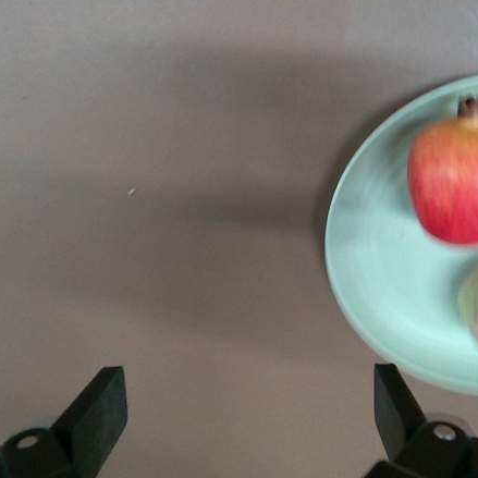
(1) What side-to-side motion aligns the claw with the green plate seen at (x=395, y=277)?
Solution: Right 10.4 cm.
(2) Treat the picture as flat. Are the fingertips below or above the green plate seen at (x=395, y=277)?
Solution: Below.
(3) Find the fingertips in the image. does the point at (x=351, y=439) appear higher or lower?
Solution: Lower.
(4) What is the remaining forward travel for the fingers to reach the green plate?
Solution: 16.2 cm.
